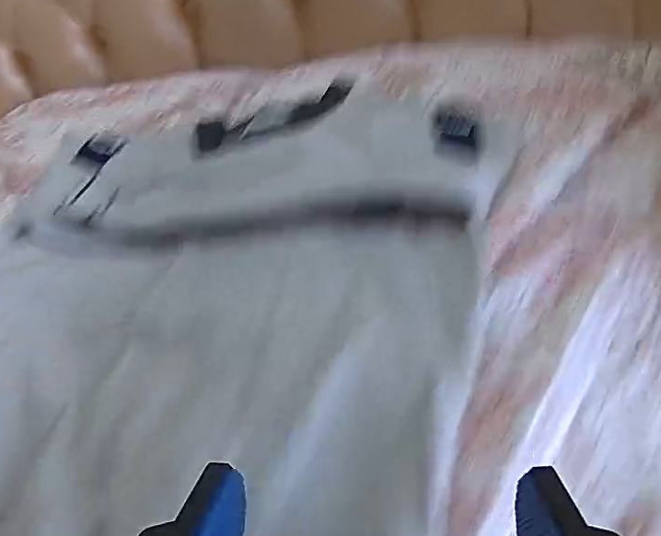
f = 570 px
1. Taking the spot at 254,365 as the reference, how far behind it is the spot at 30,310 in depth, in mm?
75 mm
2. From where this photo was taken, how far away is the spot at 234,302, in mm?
277 mm
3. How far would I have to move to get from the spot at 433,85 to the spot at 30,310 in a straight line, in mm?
343 mm
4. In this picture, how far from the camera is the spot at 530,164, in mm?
313 mm
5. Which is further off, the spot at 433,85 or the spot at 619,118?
the spot at 433,85
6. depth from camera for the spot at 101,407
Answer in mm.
253 mm
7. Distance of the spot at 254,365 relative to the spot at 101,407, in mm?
82 mm
